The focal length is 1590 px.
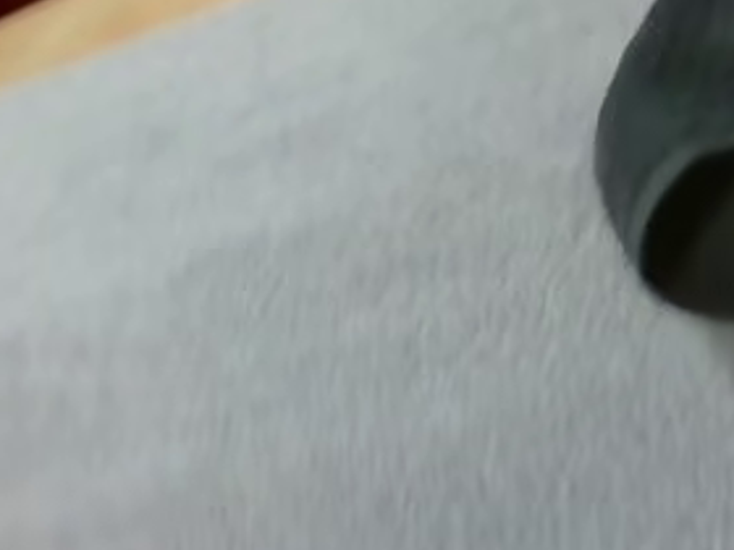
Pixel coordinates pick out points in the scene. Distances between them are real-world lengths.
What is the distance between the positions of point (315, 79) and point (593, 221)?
0.185 metres

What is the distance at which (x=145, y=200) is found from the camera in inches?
28.37

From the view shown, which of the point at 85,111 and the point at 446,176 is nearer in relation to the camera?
the point at 446,176

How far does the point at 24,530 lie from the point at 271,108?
0.660 ft

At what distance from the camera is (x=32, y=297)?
2.432 ft

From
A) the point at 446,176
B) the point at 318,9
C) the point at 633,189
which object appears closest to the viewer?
the point at 633,189

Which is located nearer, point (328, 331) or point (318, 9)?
point (328, 331)

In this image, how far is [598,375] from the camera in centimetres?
50.2

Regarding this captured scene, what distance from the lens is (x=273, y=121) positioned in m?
0.684

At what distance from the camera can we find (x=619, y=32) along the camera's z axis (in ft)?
1.873

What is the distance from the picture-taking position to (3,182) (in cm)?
80.8

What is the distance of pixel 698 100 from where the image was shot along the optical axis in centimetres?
48.6

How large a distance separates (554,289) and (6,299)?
12.52 inches

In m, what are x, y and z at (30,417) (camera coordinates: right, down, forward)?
(-0.142, 0.061, 0.697)

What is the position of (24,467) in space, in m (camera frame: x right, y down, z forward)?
(-0.141, 0.080, 0.683)

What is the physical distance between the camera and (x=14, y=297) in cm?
75.1

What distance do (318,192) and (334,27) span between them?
0.286ft

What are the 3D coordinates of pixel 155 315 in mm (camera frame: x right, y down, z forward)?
(-87, 17, 674)

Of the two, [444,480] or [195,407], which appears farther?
[195,407]

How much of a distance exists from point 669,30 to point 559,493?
6.04 inches

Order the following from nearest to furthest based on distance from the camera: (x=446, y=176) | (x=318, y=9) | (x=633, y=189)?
(x=633, y=189) < (x=446, y=176) < (x=318, y=9)

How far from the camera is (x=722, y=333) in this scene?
18.83 inches

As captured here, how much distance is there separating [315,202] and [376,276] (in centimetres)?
5.9
